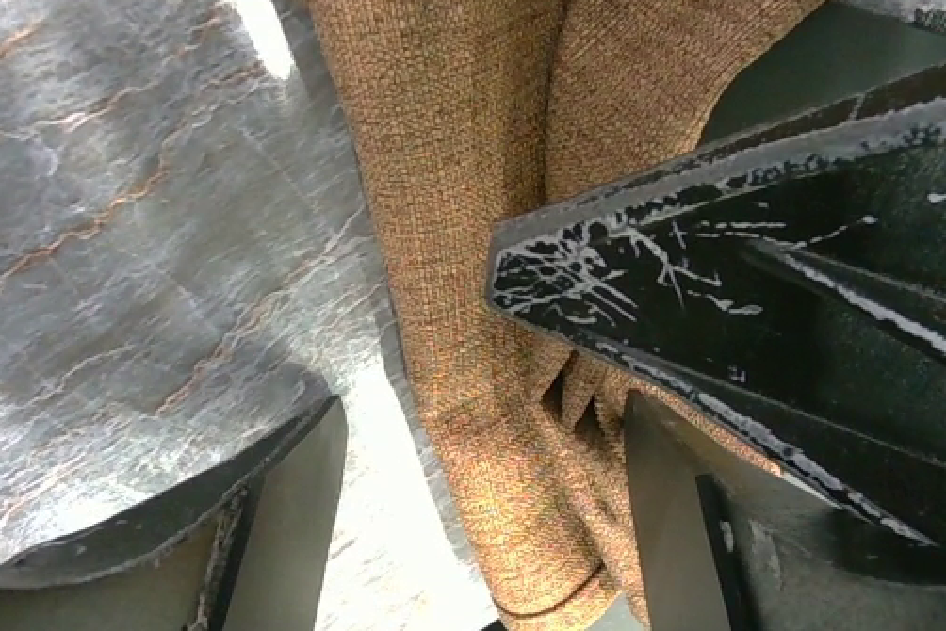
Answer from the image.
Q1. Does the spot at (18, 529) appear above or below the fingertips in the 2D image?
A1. Below

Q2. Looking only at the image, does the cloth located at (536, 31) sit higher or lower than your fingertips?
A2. Higher

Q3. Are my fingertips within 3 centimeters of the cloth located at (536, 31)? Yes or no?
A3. No

